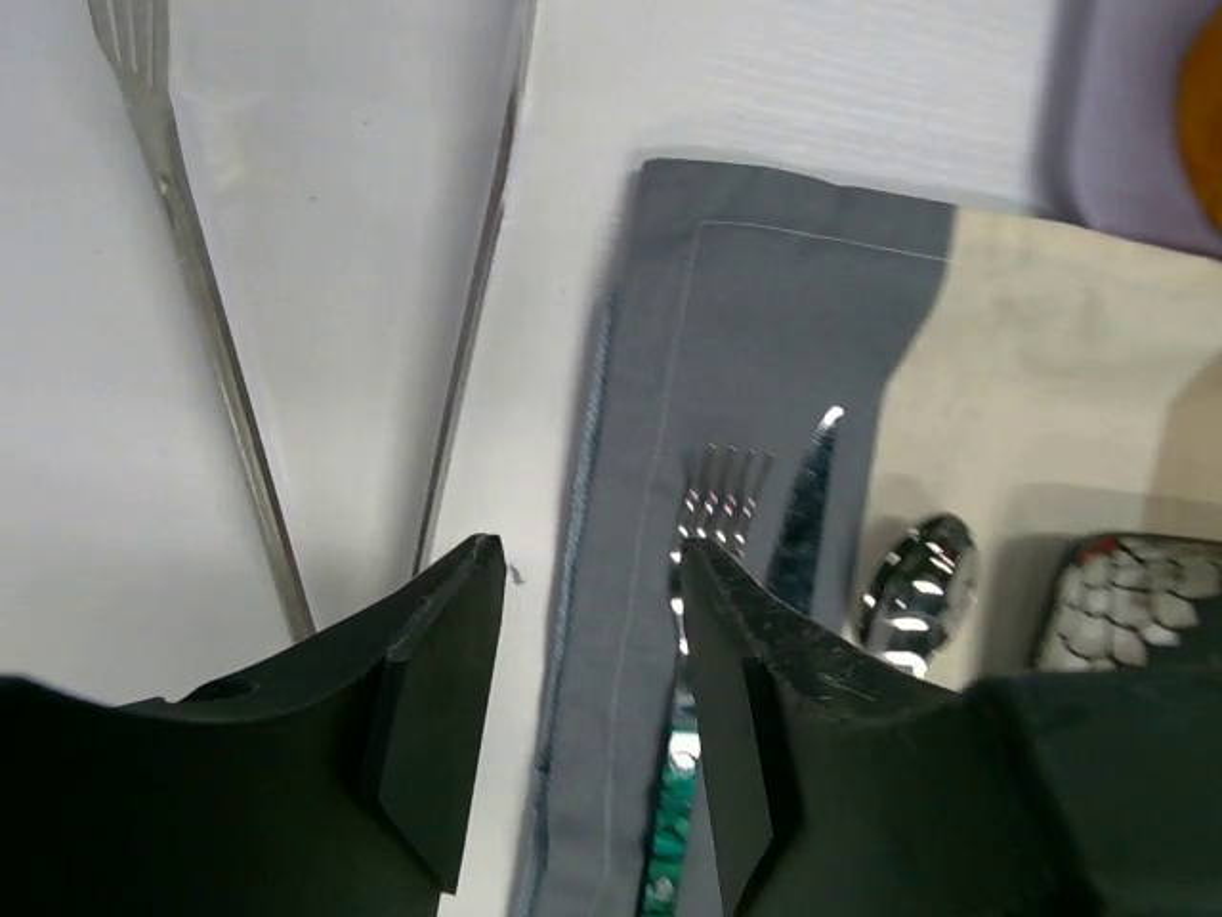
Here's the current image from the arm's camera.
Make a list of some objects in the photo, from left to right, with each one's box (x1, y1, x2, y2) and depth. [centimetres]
1. long silver fork: [88, 0, 315, 640]; 22.3 cm
2. gray and beige placemat: [516, 160, 955, 917]; 24.3 cm
3. long silver fork: [638, 443, 773, 915]; 25.2 cm
4. dark knife: [766, 405, 844, 615]; 26.0 cm
5. silver spoon: [855, 514, 978, 678]; 24.7 cm
6. black and white object: [1033, 535, 1222, 672]; 26.6 cm
7. purple plastic container: [1065, 0, 1222, 258]; 26.7 cm

